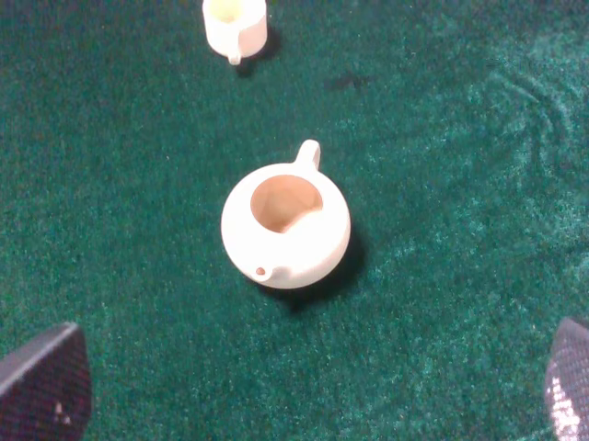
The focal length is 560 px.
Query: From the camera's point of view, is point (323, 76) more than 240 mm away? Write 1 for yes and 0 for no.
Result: 1
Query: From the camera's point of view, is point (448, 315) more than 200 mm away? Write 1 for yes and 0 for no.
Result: 1
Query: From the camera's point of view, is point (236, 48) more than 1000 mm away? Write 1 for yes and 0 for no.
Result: 0
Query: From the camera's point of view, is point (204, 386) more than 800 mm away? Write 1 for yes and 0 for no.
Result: 0
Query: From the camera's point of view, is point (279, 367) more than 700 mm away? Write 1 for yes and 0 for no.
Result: 0
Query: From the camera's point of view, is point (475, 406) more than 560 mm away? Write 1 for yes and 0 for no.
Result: 0
